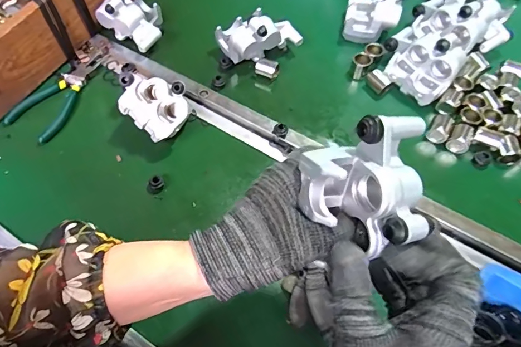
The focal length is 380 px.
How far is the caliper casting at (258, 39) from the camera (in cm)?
52.1
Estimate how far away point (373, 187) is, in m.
0.23
